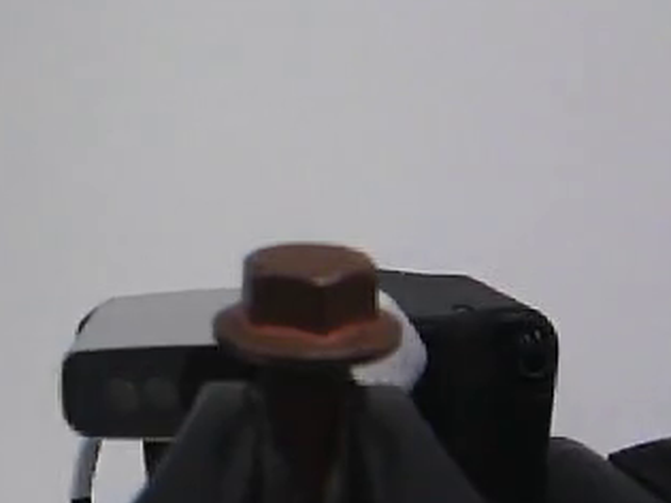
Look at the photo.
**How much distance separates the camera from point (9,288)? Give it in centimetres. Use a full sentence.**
Along the camera's viewing axis, point (9,288) is 70.0 cm out.

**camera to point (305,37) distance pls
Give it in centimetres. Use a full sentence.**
Measured from the camera, point (305,37) is 63.3 cm away.

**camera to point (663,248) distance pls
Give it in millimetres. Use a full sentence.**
Point (663,248) appears at a camera distance of 602 mm.

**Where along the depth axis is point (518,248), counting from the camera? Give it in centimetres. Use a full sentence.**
Point (518,248) lies at roughly 62.0 cm from the camera.

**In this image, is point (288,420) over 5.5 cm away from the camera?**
yes

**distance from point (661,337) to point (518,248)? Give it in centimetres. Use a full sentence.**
From point (661,337) to point (518,248) it is 9.1 cm.

